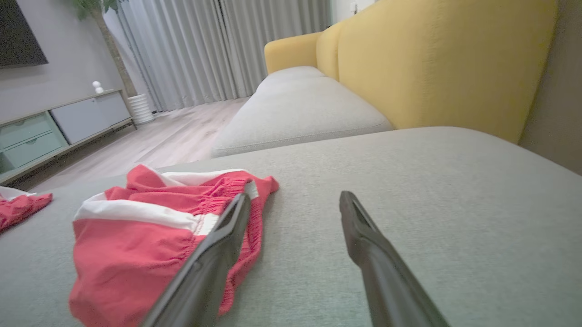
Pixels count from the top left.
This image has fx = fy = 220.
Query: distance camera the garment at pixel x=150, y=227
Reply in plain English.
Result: From the lens, the garment at pixel x=150, y=227 is about 172 millimetres away.
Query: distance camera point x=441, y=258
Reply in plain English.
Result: From the lens, point x=441, y=258 is about 187 millimetres away.
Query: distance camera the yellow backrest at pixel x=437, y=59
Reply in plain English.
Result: From the lens, the yellow backrest at pixel x=437, y=59 is about 498 millimetres away.
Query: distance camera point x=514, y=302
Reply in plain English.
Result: From the lens, point x=514, y=302 is about 150 millimetres away.
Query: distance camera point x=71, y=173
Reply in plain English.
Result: From the lens, point x=71, y=173 is about 1753 millimetres away.
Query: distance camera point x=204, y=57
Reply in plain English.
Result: From the lens, point x=204, y=57 is about 3355 millimetres away.
